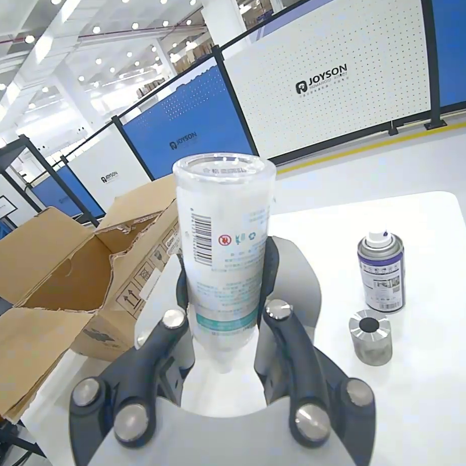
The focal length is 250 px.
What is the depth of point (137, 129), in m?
2.832
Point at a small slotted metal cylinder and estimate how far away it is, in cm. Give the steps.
Position in the image: (370, 328)
Edges: (366, 309), (377, 366)
Apparent size = sqrt((377 - 366)^2 + (366 - 309)^2) = 58 px
Actual size: about 5.9 cm
Depth = focal length * actual size / apparent size = 250 * 5.9 / 58 = 25.4 cm
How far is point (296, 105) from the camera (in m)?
2.166
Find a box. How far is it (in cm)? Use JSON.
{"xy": [76, 285], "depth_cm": 54.4}
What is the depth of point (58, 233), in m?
0.552
